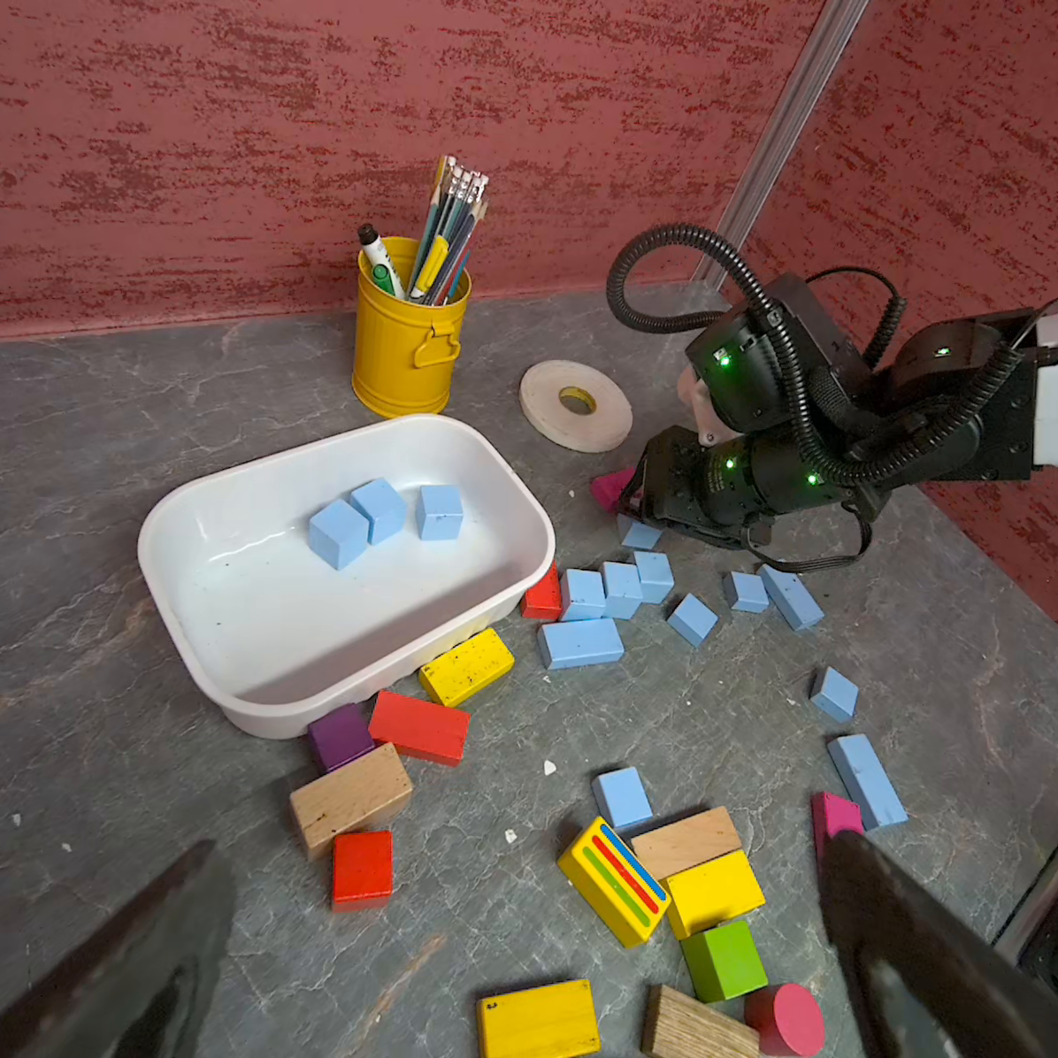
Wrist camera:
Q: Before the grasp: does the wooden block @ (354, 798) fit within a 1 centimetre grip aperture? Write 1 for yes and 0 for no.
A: 0
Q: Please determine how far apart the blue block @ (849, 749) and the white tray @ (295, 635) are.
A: around 41.2 centimetres
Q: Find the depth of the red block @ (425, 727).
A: around 37.3 centimetres
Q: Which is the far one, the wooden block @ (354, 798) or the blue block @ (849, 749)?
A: the blue block
